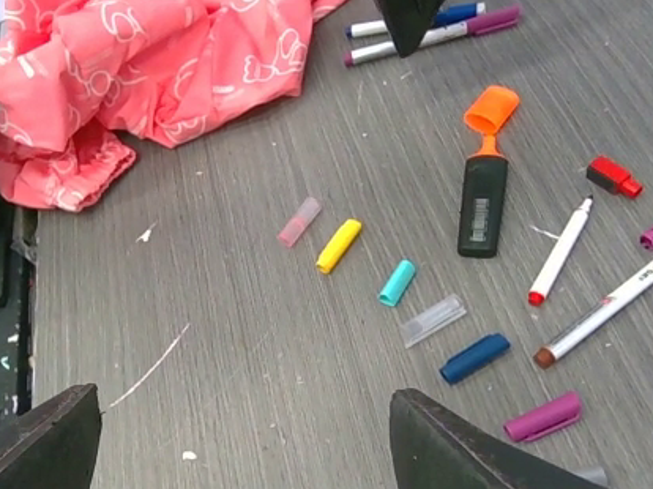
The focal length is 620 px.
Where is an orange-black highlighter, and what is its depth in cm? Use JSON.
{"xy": [486, 172], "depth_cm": 41.1}
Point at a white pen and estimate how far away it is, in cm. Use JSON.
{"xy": [541, 286], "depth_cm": 37.1}
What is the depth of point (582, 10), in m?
0.475
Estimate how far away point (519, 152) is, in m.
0.431
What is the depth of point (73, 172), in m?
0.518
